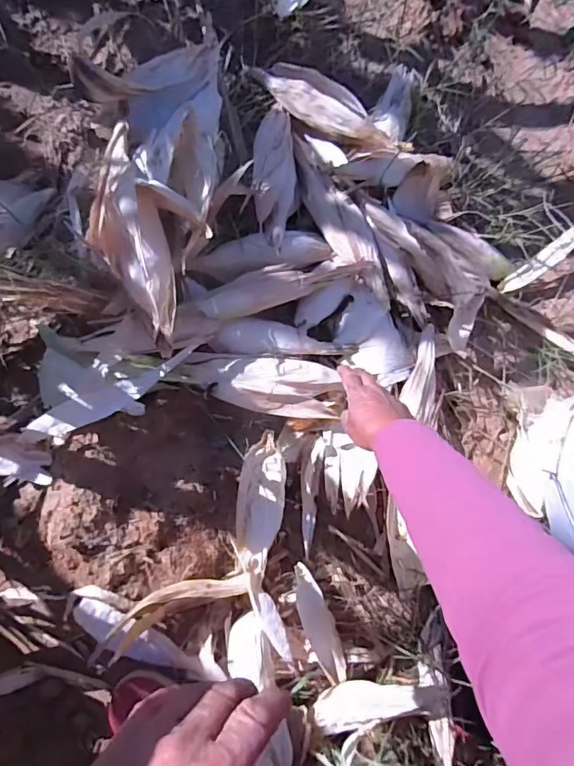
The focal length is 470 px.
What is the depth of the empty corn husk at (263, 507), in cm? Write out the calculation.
Edges: (271, 432), (259, 582)
True size ≈ 21.3 cm
Size in the image = √((271 - 259)² + (582 - 432)²) = 150 px
Distance from the camera = focal length · true size / size in the image = 470 · 21.3 / 150 = 66.7 cm
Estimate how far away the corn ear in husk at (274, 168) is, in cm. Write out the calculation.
Edges: (276, 104), (276, 248)
True size ≈ 21.0 cm
Size in the image = 248 - 104 = 144 px
Distance from the camera = focal length · true size / size in the image = 470 · 21.0 / 144 = 68.5 cm
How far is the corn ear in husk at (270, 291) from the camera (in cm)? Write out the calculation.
Edges: (203, 315), (363, 262)
True size ≈ 23.7 cm
Size in the image = √((363 - 203)² + (315 - 262)²) = 169 px
Distance from the camera = focal length · true size / size in the image = 470 · 23.7 / 169 = 65.9 cm
